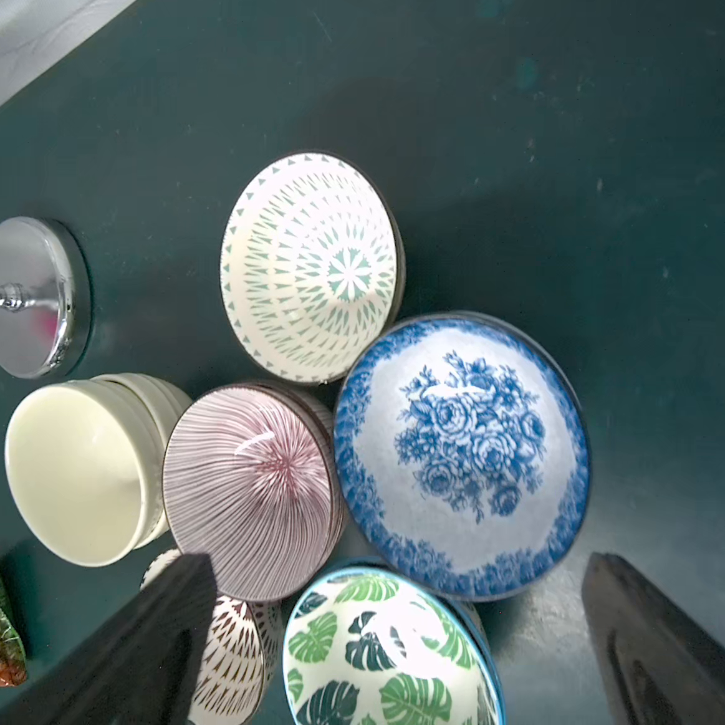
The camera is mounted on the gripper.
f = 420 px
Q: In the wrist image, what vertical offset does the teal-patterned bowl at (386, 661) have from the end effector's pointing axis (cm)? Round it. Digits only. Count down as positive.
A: 19
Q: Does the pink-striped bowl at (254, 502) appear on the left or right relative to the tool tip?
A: left
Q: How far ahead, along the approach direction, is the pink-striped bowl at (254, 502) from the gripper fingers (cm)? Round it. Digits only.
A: 14
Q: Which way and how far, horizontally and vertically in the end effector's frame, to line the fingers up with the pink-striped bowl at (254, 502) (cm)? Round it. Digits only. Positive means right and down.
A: [-9, 12]
